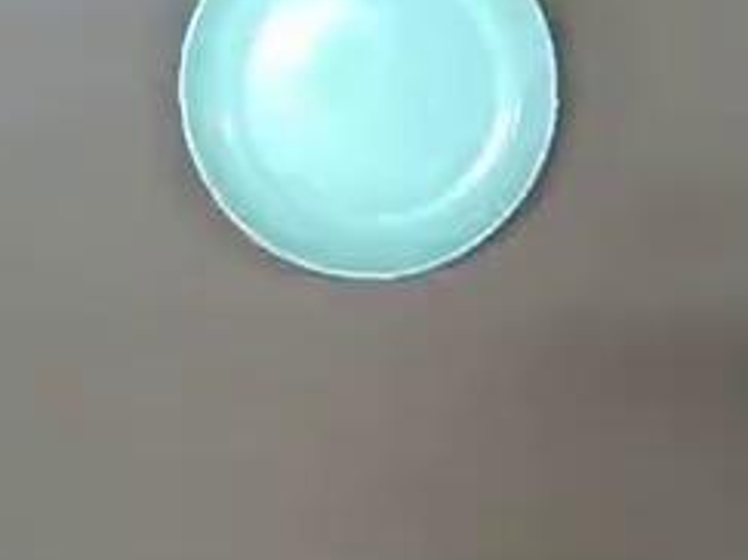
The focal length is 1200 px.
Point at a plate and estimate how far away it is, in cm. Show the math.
Pixel: (367, 87)
Edges: (180, 90), (558, 90)
Apparent size = 558 - 180 = 378 px
Actual size ≈ 20.2 cm
Depth = focal length * actual size / apparent size = 1200 * 20.2 / 378 = 64.1 cm
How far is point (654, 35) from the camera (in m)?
0.656
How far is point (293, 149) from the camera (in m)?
0.652
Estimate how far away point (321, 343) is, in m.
0.673
